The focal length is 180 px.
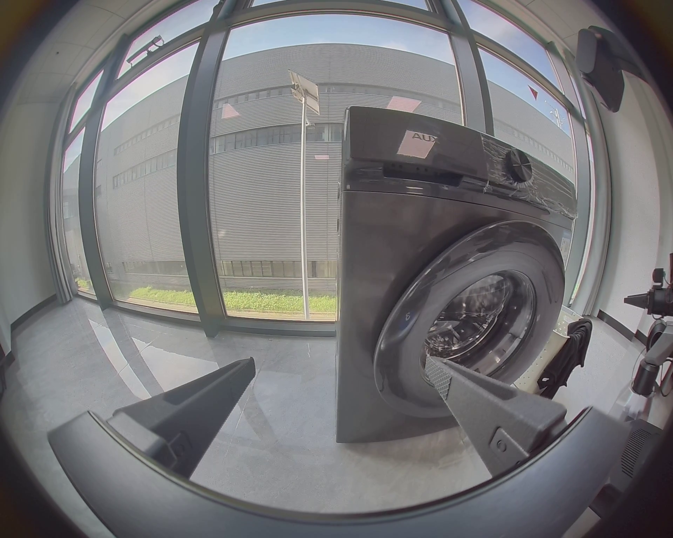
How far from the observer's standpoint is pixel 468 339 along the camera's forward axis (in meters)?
0.430

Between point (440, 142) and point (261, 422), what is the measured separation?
88.2 centimetres

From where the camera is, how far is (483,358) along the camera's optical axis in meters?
0.363

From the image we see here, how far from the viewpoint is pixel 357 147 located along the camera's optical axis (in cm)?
20.0

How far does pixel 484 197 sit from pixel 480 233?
67mm

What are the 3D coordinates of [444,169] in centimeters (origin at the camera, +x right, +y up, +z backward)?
(14.6, 13.4, -20.3)

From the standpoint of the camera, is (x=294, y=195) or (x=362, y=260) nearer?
(x=362, y=260)

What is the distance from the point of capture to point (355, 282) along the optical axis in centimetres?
26.4

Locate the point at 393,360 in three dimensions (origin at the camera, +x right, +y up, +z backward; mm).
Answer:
(94, -150, -273)

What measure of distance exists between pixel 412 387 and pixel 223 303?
1099 millimetres

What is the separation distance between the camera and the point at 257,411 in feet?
1.786

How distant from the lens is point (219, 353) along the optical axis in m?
0.813

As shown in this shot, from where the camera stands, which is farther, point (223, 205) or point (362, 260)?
point (223, 205)

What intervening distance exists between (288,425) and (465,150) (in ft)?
2.806

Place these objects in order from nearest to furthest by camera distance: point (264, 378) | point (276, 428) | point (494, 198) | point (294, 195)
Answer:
point (494, 198) < point (276, 428) < point (264, 378) < point (294, 195)

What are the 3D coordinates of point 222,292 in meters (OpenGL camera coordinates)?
(-0.684, -0.145, -0.994)

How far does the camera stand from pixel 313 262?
931 mm

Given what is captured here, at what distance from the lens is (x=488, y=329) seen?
1.317 ft

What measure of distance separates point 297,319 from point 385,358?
84.7 cm

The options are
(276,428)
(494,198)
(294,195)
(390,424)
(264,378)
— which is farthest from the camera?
(294,195)

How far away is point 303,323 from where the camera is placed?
105.0 centimetres

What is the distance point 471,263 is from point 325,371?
2.468ft

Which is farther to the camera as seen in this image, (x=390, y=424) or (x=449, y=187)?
(x=390, y=424)
